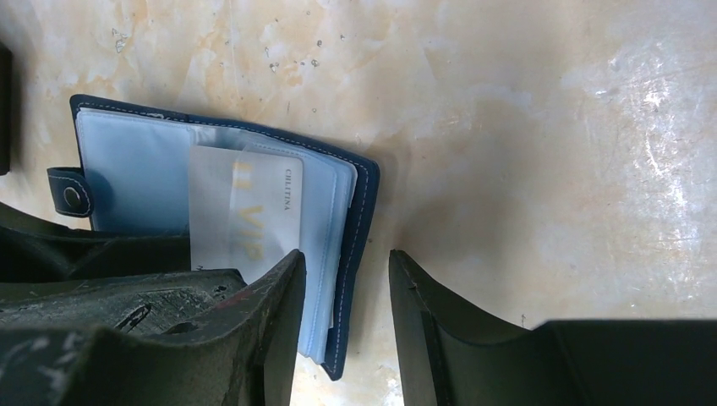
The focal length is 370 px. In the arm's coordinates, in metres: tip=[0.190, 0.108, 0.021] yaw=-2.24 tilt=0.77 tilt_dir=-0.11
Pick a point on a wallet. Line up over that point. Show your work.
Wallet: pixel (125, 189)
Spot straight below the gripper: (356, 250)
Error right in the picture: about -0.117 m
Error up in the picture: about 0.019 m
Picture right, in the arm's axes = (cos(yaw), sin(yaw)) = (cos(-2.24), sin(-2.24)) = (-0.620, -0.784)
Picture up, in the arm's axes = (-sin(yaw), cos(yaw)) = (0.784, -0.620)
Move = error right * picture right + error up * picture up = -0.117 * (-0.620, -0.784) + 0.019 * (0.784, -0.620) = (0.087, 0.080) m
New position = tip + move = (0.190, 0.108) + (0.087, 0.080) = (0.277, 0.188) m
Length of the move = sqrt(0.087^2 + 0.080^2) = 0.118 m
Lined up before the move (within 0.02 m)? 0.118 >= 0.02, so no
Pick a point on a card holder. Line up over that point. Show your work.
Card holder: pixel (220, 131)
Spot straight below the gripper: (356, 250)
Error right in the picture: about -0.064 m
Error up in the picture: about 0.049 m
Picture right, in the arm's axes = (cos(yaw), sin(yaw)) = (cos(-2.24), sin(-2.24)) = (-0.620, -0.784)
Picture up, in the arm's axes = (-sin(yaw), cos(yaw)) = (0.784, -0.620)
Move = error right * picture right + error up * picture up = -0.064 * (-0.620, -0.784) + 0.049 * (0.784, -0.620) = (0.078, 0.020) m
New position = tip + move = (0.190, 0.108) + (0.078, 0.020) = (0.268, 0.128) m
Length of the move = sqrt(0.078^2 + 0.020^2) = 0.081 m
Lined up before the move (within 0.02 m)? 0.081 >= 0.02, so no
